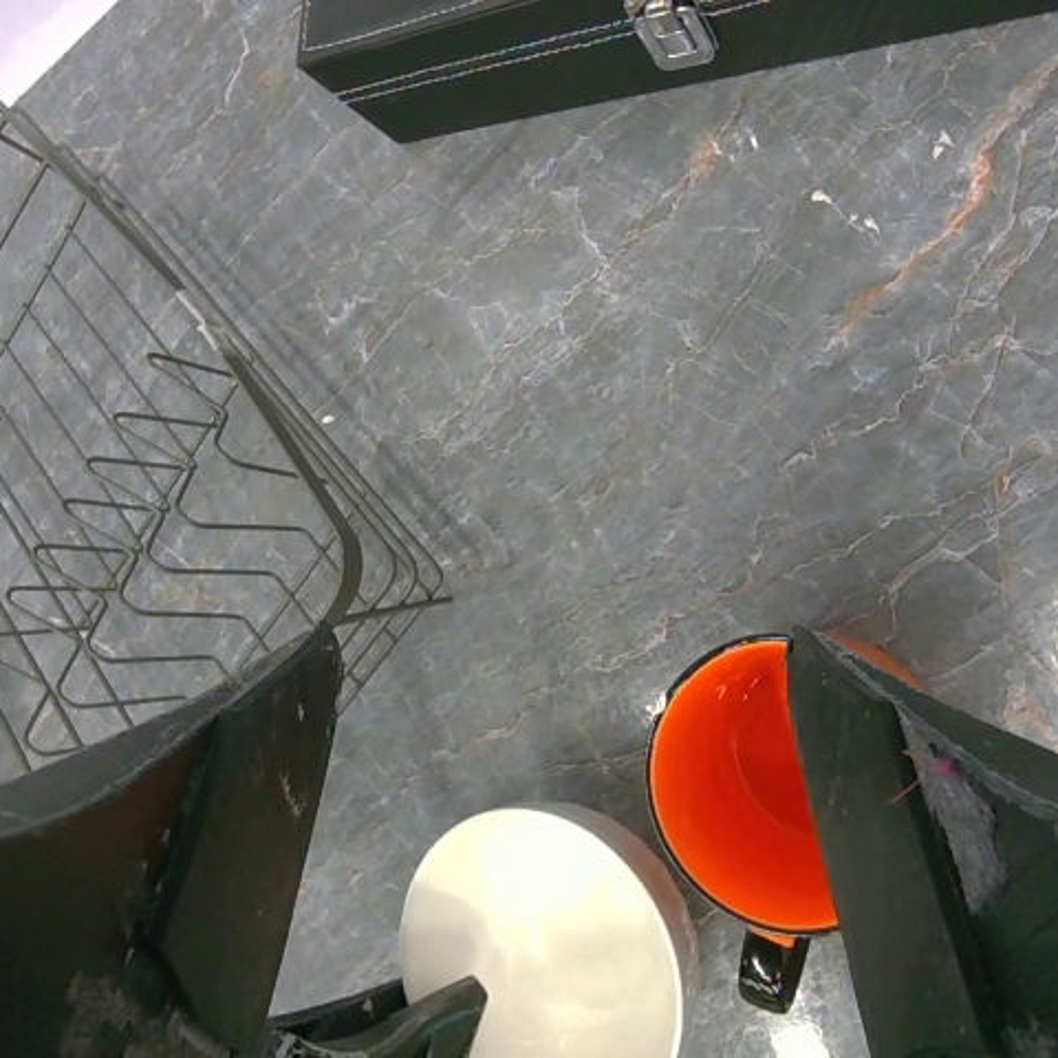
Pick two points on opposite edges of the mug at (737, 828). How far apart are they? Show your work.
Real size ≈ 11.4 cm
Edges: (707, 655), (769, 1009)
Apparent size = √((769 - 707)² + (1009 - 655)²) = 359 px
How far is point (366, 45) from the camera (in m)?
0.37
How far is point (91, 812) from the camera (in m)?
0.07
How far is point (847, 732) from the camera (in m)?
0.12
